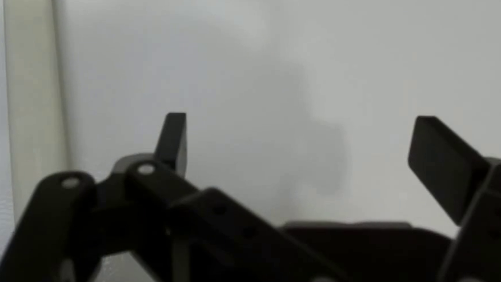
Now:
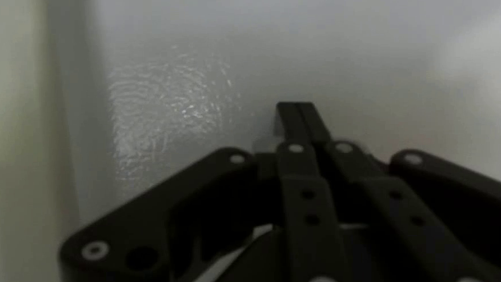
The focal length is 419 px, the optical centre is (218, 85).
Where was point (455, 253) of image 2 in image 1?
on the gripper
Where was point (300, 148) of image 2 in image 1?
on the gripper
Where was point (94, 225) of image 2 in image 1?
on the gripper
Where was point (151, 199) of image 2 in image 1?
on the gripper
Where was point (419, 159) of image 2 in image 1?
on the gripper
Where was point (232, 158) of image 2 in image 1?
on the gripper
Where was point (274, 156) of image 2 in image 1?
on the gripper
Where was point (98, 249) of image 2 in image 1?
on the gripper
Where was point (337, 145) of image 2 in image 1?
on the gripper
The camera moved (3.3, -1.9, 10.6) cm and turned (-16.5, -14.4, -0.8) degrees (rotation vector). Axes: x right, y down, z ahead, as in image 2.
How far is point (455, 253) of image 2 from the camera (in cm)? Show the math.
Same point in image 1: it moves with the camera, so can't triangulate
Depth by eye ≈ 7.6 cm
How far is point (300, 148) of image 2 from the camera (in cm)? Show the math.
Same point in image 1: it moves with the camera, so can't triangulate
Depth by eye ≈ 12.7 cm
